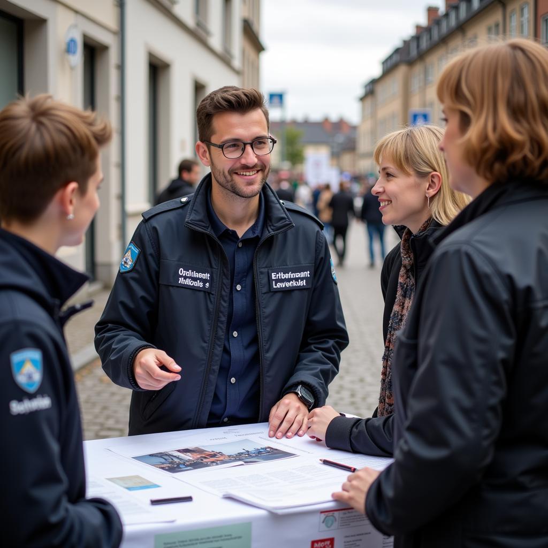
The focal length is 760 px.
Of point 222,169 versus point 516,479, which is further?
point 222,169

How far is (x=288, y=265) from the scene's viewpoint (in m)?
2.91

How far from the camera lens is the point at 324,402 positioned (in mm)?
2836

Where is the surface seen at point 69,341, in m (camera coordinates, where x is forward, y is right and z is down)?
(8.47, -2.28, 0.75)

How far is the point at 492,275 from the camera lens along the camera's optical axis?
151cm

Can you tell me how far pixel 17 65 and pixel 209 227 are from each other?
7251 mm

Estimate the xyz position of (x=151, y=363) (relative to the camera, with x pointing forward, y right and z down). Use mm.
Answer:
(2438, -394, 286)

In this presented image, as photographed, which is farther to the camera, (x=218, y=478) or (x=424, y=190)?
(x=424, y=190)

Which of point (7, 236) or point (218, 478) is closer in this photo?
point (7, 236)

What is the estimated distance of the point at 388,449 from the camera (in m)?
2.34

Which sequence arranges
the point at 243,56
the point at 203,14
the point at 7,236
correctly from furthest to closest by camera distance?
the point at 243,56, the point at 203,14, the point at 7,236

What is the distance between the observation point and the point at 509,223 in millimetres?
1598

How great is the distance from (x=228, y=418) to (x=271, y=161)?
1028 mm

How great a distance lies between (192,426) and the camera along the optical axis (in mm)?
2732

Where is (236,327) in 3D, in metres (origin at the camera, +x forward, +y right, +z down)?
(2.83, -0.14, 0.20)

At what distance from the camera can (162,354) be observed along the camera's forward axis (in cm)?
248

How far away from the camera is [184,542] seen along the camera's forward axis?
181 cm

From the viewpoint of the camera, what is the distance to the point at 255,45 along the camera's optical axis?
102ft

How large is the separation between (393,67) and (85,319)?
65.2 metres

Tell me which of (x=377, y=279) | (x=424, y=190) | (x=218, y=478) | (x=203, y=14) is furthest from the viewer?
(x=203, y=14)

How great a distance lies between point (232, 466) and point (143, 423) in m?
0.70

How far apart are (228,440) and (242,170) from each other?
3.39 ft

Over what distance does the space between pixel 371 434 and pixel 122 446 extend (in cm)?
81
